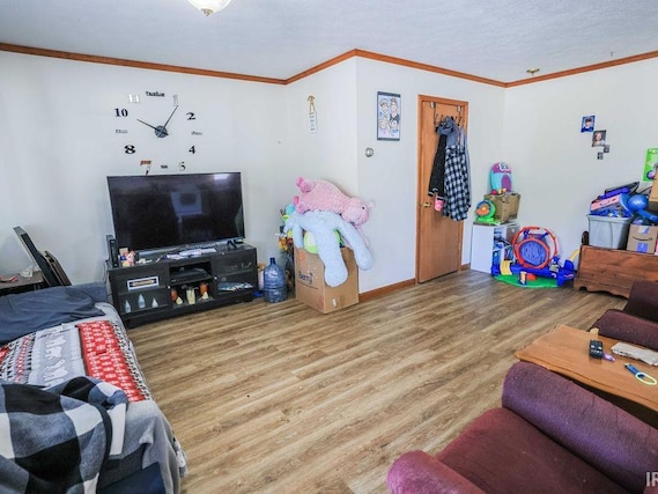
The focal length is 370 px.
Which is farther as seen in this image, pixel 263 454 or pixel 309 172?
pixel 309 172

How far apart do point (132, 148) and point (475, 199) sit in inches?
156

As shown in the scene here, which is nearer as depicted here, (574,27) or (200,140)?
(574,27)

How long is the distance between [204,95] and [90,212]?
1.59 m

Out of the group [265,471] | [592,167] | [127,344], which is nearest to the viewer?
[265,471]

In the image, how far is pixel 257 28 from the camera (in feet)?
9.06

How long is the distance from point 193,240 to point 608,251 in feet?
13.5

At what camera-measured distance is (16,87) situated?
3.06 meters

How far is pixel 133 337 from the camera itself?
3.16 meters

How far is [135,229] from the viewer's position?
11.0 feet

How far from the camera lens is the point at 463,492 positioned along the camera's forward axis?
3.11ft

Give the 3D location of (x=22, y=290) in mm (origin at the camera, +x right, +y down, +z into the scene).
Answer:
(-2312, 332, 2838)

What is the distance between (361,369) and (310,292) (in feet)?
4.14

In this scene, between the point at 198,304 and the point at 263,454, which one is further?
the point at 198,304

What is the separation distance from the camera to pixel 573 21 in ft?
9.12

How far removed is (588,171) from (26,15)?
206 inches

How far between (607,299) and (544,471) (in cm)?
330

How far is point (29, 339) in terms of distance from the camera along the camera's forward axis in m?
2.20

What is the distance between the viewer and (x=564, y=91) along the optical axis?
14.0ft

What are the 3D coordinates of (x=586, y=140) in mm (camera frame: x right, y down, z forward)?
(2878, -1187, 4150)

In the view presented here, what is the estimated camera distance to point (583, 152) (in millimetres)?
4197

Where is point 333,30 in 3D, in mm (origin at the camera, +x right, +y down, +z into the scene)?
(35, -1645, 2844)

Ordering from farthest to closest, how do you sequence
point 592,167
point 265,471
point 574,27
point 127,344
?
point 592,167 > point 574,27 > point 127,344 > point 265,471
